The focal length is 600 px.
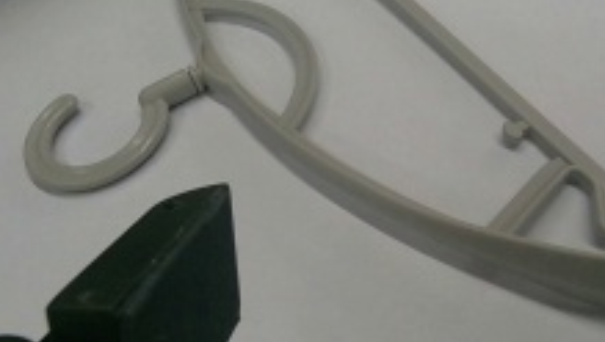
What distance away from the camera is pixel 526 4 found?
282 mm

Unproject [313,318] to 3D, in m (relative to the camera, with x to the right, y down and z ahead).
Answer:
(0.004, 0.051, 0.207)

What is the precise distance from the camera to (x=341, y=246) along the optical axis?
0.732 ft

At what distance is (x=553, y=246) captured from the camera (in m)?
0.19

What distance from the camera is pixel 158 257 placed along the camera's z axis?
0.260 ft

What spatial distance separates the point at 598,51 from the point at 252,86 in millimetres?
159

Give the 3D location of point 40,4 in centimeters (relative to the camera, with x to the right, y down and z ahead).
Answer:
(-14.7, -9.5, 37.5)

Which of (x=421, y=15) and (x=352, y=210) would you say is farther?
(x=421, y=15)

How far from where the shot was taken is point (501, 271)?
19.9 cm

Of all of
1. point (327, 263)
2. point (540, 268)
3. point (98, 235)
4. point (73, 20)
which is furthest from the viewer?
point (73, 20)

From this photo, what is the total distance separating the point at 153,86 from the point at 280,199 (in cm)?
9.3

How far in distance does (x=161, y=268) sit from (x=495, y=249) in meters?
0.15

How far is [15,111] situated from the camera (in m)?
0.32

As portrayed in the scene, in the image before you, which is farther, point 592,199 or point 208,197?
point 592,199

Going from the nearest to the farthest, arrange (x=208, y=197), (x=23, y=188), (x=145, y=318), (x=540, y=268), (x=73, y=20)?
(x=145, y=318), (x=208, y=197), (x=540, y=268), (x=23, y=188), (x=73, y=20)

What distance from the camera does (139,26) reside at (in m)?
0.34

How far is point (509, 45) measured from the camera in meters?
0.27

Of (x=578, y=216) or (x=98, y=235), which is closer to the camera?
(x=578, y=216)

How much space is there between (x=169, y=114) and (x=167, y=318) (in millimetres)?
222

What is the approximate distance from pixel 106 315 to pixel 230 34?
0.27 meters

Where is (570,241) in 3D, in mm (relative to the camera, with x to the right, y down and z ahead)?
(95, 25, 200)

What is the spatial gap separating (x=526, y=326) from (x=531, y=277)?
1.7 cm

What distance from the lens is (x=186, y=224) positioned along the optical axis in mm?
89
